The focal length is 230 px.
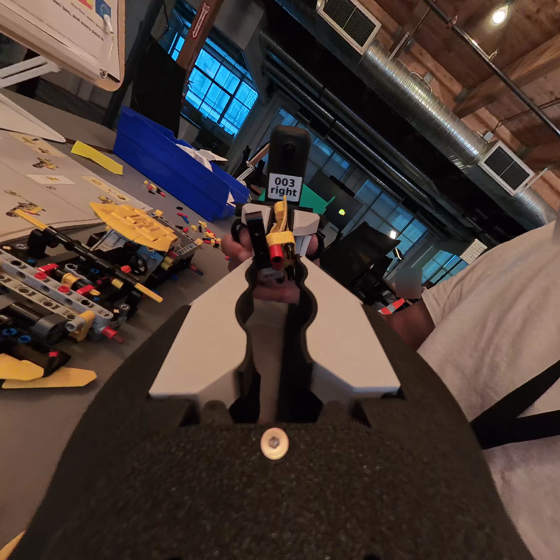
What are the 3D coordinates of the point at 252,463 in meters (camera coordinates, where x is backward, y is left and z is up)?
(-0.047, 0.005, -0.036)

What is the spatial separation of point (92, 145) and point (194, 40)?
14.206 feet

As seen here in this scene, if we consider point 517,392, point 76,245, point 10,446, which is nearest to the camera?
point 10,446

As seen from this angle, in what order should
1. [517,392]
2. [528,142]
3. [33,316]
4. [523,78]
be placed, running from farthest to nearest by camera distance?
1. [528,142]
2. [523,78]
3. [517,392]
4. [33,316]

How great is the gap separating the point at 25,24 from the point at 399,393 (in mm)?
504

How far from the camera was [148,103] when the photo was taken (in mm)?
1189

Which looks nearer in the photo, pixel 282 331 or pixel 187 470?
pixel 187 470

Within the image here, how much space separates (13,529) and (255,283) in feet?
0.463

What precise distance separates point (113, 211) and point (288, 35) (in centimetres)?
626.2

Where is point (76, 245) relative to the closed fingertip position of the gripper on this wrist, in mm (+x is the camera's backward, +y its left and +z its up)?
(-29, 158, 12)

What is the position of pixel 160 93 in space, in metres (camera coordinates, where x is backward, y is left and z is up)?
(-1.259, 0.640, 0.998)

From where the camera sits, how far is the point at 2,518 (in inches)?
3.78

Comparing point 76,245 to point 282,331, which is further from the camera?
point 282,331

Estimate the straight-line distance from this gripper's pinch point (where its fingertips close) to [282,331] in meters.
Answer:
0.230

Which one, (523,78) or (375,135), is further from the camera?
(375,135)

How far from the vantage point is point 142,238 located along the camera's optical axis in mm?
204

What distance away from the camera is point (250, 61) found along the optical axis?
497.4cm

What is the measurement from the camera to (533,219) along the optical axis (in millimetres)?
3370

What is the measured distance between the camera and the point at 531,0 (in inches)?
83.79

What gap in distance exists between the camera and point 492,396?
0.230m

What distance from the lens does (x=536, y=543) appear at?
0.159 meters

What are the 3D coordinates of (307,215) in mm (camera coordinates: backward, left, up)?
(-189, -22, 52)

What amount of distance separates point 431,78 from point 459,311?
4.559m

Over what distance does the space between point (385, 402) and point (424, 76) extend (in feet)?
15.912

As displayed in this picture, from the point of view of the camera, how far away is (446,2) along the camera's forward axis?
2.569 m

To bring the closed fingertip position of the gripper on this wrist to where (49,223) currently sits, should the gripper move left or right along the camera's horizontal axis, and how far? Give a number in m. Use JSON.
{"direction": "left", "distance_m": 0.226}

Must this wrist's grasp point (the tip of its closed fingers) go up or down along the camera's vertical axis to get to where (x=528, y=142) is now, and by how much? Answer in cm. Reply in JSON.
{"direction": "up", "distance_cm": 198.6}
